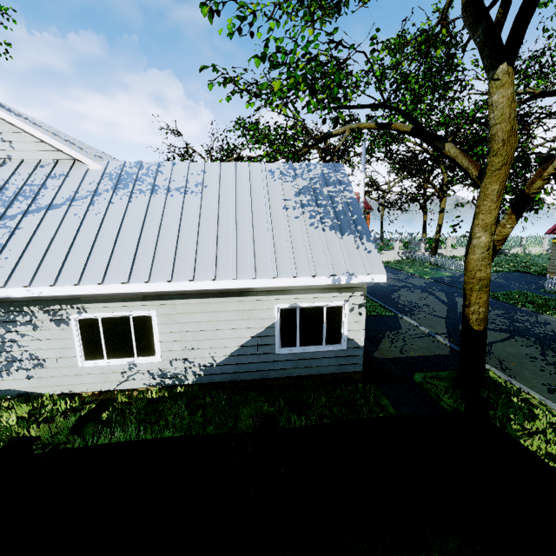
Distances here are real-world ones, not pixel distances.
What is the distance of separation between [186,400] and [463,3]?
38.0ft

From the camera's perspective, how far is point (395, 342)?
10773 mm

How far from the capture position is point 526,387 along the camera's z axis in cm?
800

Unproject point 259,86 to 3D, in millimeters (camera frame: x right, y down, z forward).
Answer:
(-493, -5058, 7340)

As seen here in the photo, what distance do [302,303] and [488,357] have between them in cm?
743

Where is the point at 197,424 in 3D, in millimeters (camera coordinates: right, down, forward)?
(-1798, 3275, 6219)

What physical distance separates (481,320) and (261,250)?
578 centimetres

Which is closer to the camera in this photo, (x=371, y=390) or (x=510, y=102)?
(x=510, y=102)

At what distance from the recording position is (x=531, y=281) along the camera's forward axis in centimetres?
2020

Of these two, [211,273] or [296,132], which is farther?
[296,132]

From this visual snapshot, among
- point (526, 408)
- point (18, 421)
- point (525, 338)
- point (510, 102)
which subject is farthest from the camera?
point (525, 338)

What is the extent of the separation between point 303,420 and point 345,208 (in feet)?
19.1

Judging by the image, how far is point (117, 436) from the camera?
18.7 feet

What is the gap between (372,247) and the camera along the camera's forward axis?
7523 mm

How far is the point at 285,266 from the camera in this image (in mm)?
6934

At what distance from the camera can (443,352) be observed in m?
10.1

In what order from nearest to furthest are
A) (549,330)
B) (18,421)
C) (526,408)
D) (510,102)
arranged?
(510,102) → (18,421) → (526,408) → (549,330)

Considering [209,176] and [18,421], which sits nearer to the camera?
[18,421]

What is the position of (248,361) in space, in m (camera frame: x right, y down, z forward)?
(-0.79, 2.28, 7.55)

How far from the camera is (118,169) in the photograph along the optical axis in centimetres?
861

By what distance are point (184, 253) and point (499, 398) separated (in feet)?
30.0

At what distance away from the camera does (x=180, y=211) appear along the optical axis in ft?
25.4

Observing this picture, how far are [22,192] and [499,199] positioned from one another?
12275mm
